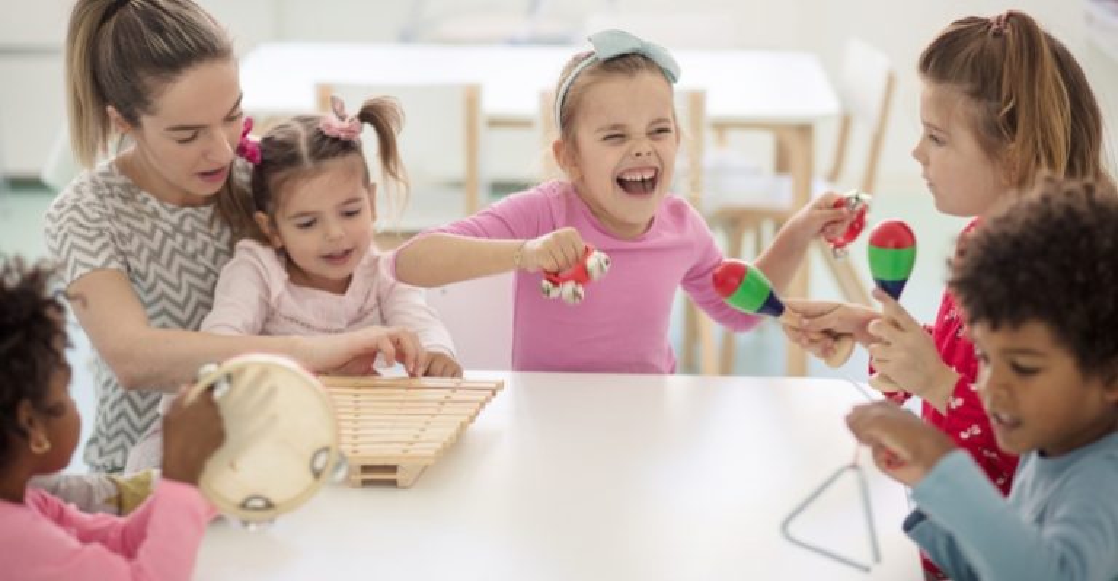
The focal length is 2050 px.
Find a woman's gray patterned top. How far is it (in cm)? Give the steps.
Location: (152, 270)
Edge pixels: (120, 468), (137, 188)
Apparent size = √((137 - 120)² + (468 - 188)²) = 281 px
Physical size ≈ 31.8 cm
Depth = focal length · physical size / apparent size = 2050 · 31.8 / 281 = 232.0 cm
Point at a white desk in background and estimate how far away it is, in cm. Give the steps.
Location: (537, 69)
Edge pixels: (245, 56), (839, 112)
Apparent size = √((839 - 245)² + (112 - 56)²) = 597 px
Physical size ≈ 120.5 cm
Depth = focal length · physical size / apparent size = 2050 · 120.5 / 597 = 413.8 cm
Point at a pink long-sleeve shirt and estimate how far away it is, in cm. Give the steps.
Location: (612, 297)
Edge pixels: (405, 245), (757, 318)
Apparent size = √((757 - 405)² + (318 - 245)²) = 359 px
Physical size ≈ 43.6 cm
Depth = focal length · physical size / apparent size = 2050 · 43.6 / 359 = 249.0 cm
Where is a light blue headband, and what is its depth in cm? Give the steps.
Location: (613, 51)
Edge pixels: (555, 95), (660, 45)
Apparent size = √((660 - 555)² + (95 - 45)²) = 116 px
Physical size ≈ 13.7 cm
Depth = focal length · physical size / apparent size = 2050 · 13.7 / 116 = 242.1 cm
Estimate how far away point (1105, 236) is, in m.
1.772
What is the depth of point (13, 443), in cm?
176.0
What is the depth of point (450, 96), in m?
3.703
